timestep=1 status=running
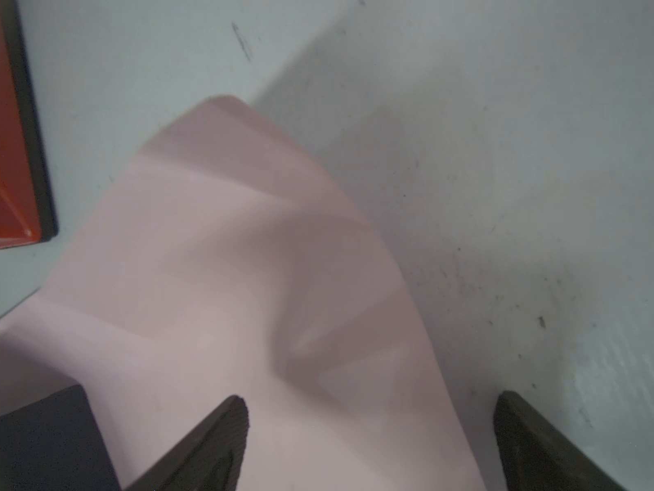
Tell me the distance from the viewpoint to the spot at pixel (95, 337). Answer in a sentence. I'd estimate 15.1 centimeters.
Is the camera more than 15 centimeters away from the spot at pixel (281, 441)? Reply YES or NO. NO
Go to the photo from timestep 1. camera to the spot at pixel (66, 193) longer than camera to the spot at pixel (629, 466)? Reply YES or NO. YES
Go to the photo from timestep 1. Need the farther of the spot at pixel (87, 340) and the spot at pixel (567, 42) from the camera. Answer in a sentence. The spot at pixel (87, 340) sits farther back.
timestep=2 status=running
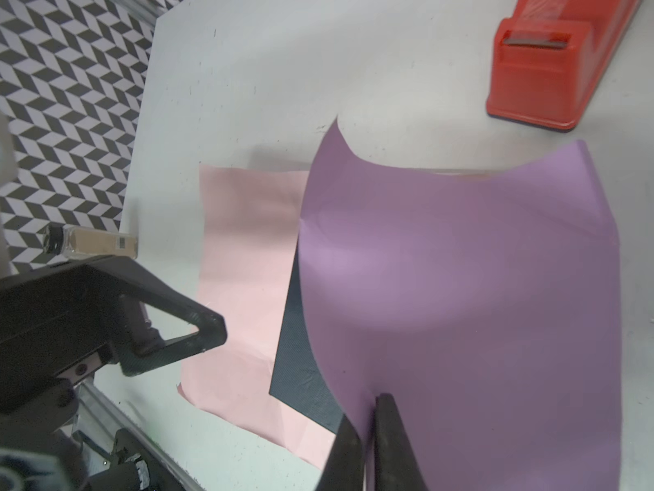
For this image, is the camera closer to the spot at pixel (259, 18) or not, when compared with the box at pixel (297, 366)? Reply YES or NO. NO
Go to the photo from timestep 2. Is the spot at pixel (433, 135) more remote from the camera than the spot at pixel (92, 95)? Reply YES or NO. NO
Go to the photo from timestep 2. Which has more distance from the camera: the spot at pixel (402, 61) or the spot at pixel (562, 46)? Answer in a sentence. The more distant is the spot at pixel (402, 61).
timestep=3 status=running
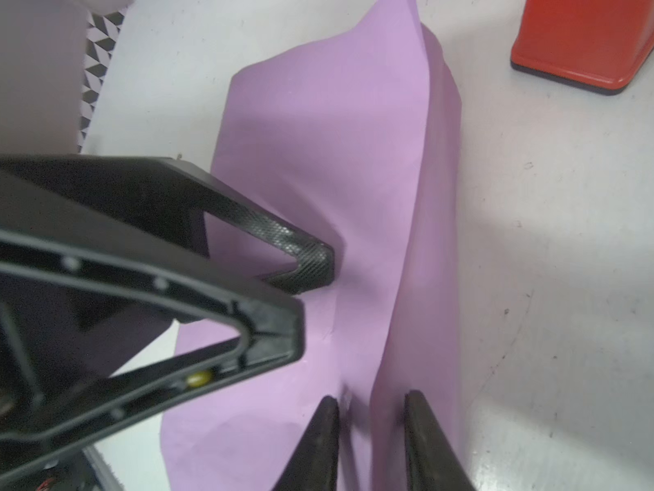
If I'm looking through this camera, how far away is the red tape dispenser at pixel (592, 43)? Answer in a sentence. It's roughly 11.4 centimeters from the lens.
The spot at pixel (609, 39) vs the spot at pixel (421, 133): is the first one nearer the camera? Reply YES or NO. NO
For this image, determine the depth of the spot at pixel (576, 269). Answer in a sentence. I'd say 12.5 centimeters.
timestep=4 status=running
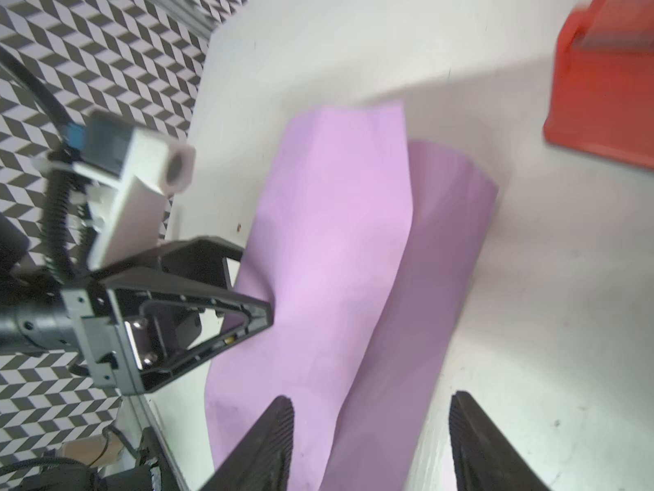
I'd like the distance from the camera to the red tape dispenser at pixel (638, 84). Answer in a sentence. The camera is 8.9 centimeters from the red tape dispenser at pixel (638, 84).
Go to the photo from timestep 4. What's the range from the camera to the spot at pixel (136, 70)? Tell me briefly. 61.1 centimeters, roughly.
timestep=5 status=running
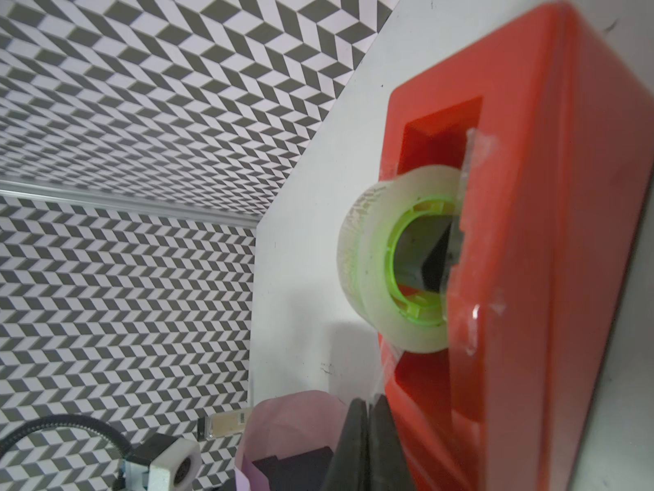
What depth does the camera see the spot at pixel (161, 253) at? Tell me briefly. 73.6 centimeters from the camera.
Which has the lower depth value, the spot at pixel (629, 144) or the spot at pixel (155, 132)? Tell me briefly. Closer: the spot at pixel (629, 144)
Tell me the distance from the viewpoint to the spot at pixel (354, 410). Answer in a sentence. I'd estimate 8.3 centimeters.
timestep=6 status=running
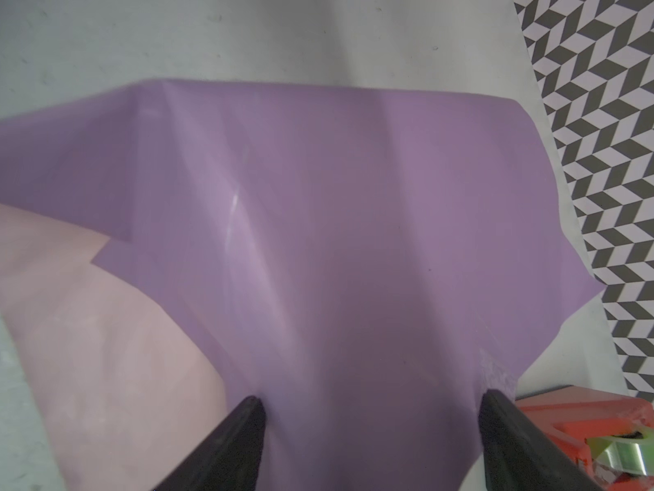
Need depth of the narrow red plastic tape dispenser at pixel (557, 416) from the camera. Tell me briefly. 19.2 centimeters from the camera.
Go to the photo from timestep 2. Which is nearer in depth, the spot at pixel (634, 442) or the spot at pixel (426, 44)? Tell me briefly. The spot at pixel (634, 442).
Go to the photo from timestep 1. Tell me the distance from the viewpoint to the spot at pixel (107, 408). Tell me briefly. 15.7 centimeters.
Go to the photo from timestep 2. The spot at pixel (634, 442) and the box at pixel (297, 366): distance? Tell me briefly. About 19.3 centimeters.
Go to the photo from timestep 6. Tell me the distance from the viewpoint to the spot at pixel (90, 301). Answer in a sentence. Its depth is about 12.7 centimeters.
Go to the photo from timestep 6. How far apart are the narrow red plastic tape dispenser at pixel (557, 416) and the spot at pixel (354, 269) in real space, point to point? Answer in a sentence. I'd say 22.6 centimeters.
